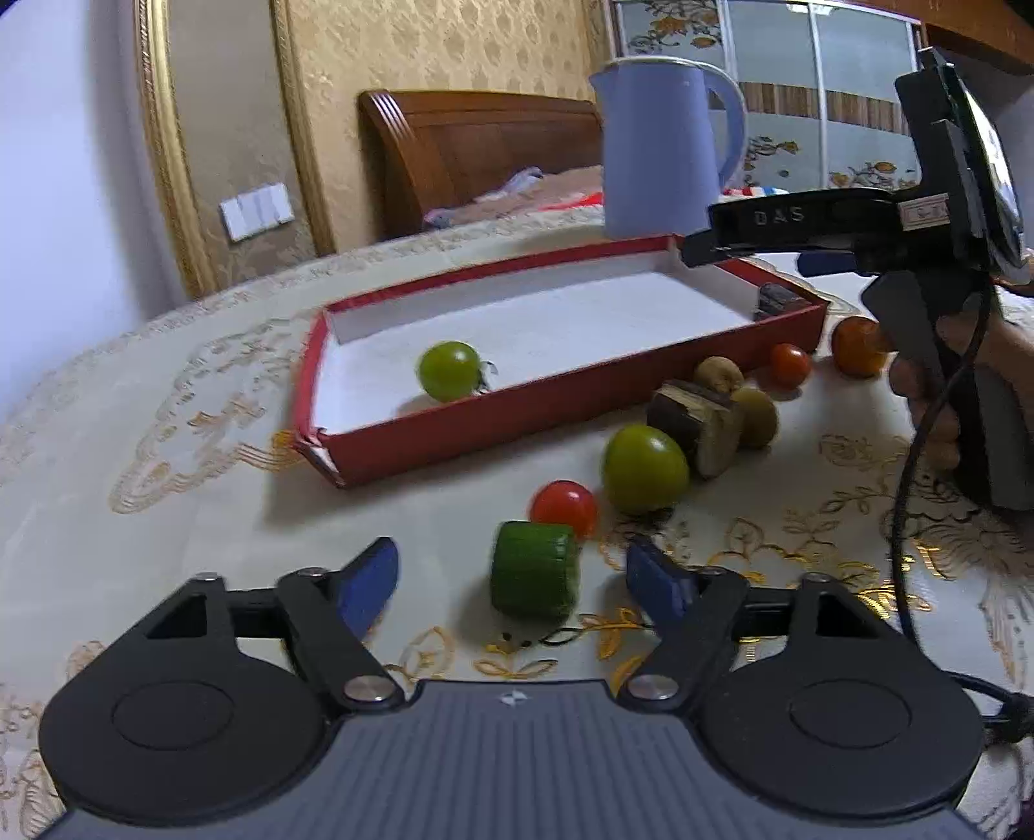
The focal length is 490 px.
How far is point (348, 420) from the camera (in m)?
0.27
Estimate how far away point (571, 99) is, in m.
2.06
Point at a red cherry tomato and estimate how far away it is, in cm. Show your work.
Location: (561, 503)
Opposite edges: (535, 495), (596, 517)
Apparent span = √((596 − 535)² + (517 − 495)²) = 65 px
True span ≈ 2.2 cm
Depth = focal length × true span / apparent span = 490 × 2.2 / 65 = 16.6 cm
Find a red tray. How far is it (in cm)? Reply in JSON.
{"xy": [587, 327], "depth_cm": 33.1}
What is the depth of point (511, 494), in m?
0.20
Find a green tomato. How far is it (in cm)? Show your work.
Location: (644, 464)
Opposite edges: (631, 424), (655, 510)
Apparent span = √((655 − 631)² + (510 − 424)²) = 89 px
True span ≈ 3.4 cm
Depth = focal length × true span / apparent span = 490 × 3.4 / 89 = 18.7 cm
